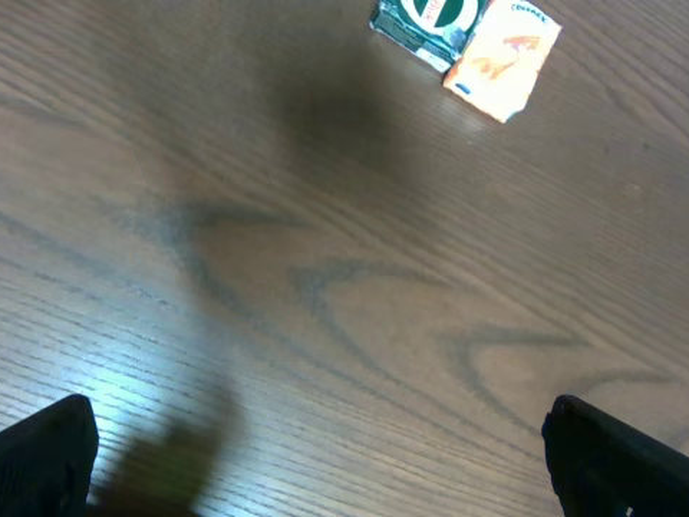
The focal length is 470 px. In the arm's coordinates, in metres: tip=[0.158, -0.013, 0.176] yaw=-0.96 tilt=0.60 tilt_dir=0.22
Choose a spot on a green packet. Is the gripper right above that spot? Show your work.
Green packet: pixel (429, 26)
Spot straight below the gripper: (235, 344)
Gap right in the image: about 0.114 m
Gap up in the image: about 0.197 m
Image right, in the arm's axes = (cos(yaw), sin(yaw)) = (cos(-0.96), sin(-0.96)) = (0.574, -0.819)
Image up, in the arm's axes = (-sin(yaw), cos(yaw)) = (0.819, 0.574)
Move = gap right * image right + gap up * image up = 0.114 * (0.574, -0.819) + 0.197 * (0.819, 0.574) = (0.227, 0.020) m
Goal = tip + move = (0.158, -0.013) + (0.227, 0.020) = (0.385, 0.007) m
Length of the move = sqrt(0.227^2 + 0.020^2) = 0.228 m
Lined up (within 0.02 m)? 0.228 >= 0.02, so no
